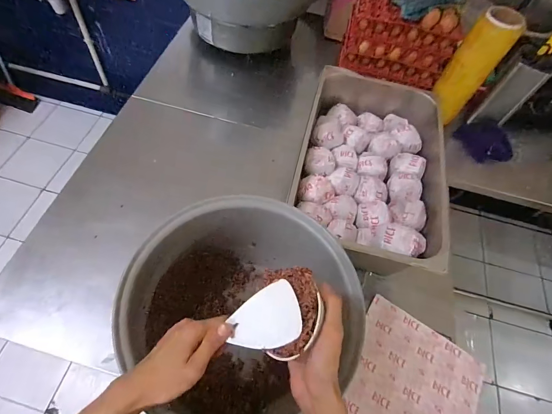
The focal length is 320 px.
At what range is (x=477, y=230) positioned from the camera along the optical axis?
1.87m

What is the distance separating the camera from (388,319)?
0.70 meters

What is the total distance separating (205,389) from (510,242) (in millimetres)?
1850

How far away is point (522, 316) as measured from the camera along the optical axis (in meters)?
1.63

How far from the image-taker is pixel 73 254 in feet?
2.20

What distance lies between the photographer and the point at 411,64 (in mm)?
987

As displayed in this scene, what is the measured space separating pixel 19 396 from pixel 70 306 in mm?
1005

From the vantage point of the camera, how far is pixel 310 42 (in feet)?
4.09

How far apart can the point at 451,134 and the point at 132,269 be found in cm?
105.6

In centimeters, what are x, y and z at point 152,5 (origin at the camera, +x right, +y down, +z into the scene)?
(-68.9, -112.1, 173.9)

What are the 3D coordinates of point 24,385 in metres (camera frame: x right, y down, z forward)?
(-1.035, 0.737, 1.254)

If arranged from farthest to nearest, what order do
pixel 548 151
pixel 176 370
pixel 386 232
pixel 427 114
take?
pixel 548 151, pixel 427 114, pixel 386 232, pixel 176 370

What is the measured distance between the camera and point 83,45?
1.96 meters

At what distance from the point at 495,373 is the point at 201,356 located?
5.456 ft

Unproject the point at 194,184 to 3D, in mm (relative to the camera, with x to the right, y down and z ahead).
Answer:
(-245, -66, 937)

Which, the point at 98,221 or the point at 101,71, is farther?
the point at 101,71

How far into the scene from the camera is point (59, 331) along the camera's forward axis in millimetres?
638

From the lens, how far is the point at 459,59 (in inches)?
36.51

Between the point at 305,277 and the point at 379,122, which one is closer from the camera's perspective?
the point at 305,277

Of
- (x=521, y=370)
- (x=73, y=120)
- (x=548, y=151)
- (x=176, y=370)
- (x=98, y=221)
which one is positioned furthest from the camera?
(x=73, y=120)

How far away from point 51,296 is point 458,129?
1228 mm

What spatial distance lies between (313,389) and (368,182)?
0.52 metres

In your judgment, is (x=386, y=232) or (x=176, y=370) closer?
(x=176, y=370)
